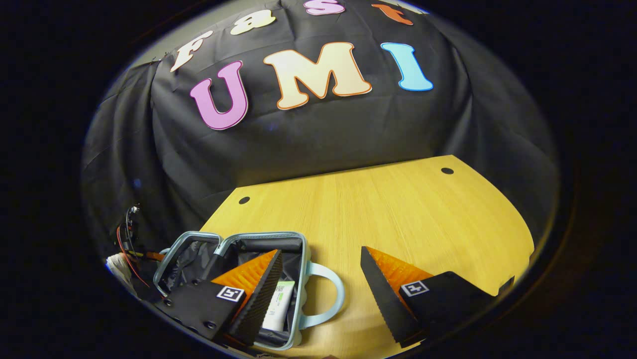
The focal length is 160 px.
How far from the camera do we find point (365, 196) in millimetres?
499

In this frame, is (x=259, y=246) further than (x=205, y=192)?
No

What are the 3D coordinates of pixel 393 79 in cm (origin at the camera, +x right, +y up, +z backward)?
(29.0, 46.0, -44.3)

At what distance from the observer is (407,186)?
0.492 metres

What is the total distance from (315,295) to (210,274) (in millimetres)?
230

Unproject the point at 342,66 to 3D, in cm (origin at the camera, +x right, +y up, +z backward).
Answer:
(8.6, 48.9, -43.1)

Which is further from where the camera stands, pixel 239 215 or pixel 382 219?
pixel 239 215

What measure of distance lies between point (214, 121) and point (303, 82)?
0.399 m

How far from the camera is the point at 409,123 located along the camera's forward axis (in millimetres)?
535

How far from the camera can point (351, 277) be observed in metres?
0.270

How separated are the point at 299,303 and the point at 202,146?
2.443 ft

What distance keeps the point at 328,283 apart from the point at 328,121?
566mm

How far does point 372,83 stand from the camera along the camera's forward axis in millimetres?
460

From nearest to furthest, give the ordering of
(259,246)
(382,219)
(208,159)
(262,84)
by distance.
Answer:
1. (259,246)
2. (382,219)
3. (262,84)
4. (208,159)

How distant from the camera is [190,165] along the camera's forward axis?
59.2cm

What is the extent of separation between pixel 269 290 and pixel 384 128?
644mm

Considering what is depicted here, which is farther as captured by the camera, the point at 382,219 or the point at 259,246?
the point at 382,219

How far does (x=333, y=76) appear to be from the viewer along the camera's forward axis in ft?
1.488

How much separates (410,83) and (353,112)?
0.307 m

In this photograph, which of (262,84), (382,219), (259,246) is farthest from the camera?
(262,84)

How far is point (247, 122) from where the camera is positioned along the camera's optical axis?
0.537 metres

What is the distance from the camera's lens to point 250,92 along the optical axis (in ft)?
1.548

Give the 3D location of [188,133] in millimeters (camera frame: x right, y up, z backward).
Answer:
(-597, 258, -510)
